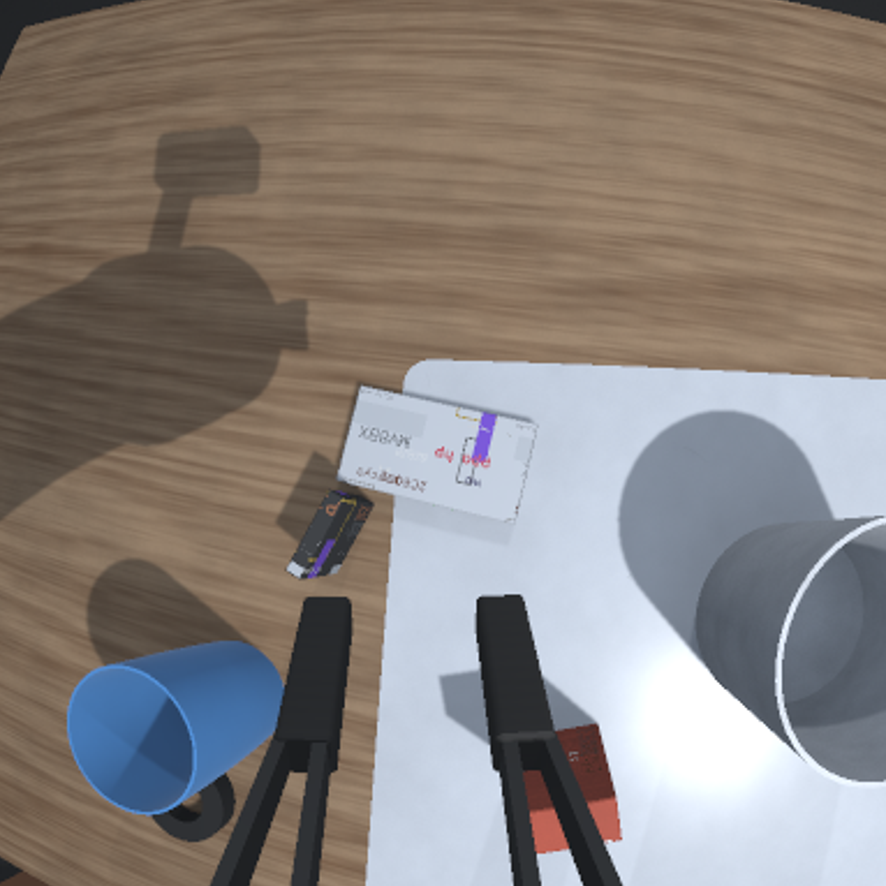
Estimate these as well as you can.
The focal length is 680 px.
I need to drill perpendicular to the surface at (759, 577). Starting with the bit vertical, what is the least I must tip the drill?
About 90 deg

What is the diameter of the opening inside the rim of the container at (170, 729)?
About 3.0 inches

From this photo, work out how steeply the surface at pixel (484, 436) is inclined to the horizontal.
About 0 deg

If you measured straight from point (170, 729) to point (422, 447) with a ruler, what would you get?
About 9.3 inches

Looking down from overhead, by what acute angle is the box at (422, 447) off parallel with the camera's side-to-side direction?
About 14 deg

